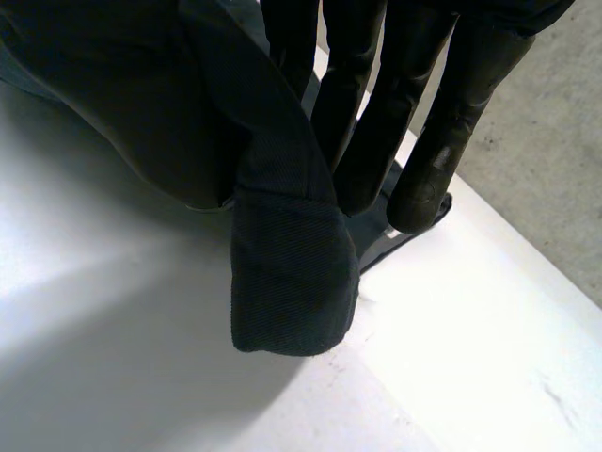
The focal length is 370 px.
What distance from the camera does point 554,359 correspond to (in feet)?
1.19

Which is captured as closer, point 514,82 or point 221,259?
point 221,259

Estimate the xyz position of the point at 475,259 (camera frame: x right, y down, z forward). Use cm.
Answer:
(20.3, 4.2, 42.2)

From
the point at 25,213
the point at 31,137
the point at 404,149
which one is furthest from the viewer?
the point at 404,149

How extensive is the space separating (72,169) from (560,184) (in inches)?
26.51

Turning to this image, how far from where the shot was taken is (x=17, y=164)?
176 millimetres

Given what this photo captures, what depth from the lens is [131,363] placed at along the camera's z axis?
14.4 cm

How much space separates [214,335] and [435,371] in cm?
15.7

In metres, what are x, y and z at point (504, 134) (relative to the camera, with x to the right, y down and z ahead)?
(0.346, -0.148, 0.615)

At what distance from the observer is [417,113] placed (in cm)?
67.8

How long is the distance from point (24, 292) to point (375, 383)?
17.5 centimetres

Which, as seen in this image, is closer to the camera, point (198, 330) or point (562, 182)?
point (198, 330)

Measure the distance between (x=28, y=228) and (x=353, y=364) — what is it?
0.17m

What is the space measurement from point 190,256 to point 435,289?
21.9cm

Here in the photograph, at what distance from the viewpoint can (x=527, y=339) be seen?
35.6 centimetres

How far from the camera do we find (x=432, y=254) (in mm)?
365

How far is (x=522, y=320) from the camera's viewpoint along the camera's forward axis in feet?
1.25

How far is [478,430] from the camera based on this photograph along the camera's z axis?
9.04 inches

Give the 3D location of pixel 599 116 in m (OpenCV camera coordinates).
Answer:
(0.448, -0.158, 0.545)

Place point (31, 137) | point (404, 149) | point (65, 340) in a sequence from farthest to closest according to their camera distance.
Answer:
point (404, 149) > point (31, 137) > point (65, 340)

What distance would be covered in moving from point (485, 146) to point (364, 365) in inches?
21.78

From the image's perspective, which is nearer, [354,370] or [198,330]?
[198,330]

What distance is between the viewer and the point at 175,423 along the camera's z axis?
0.454ft
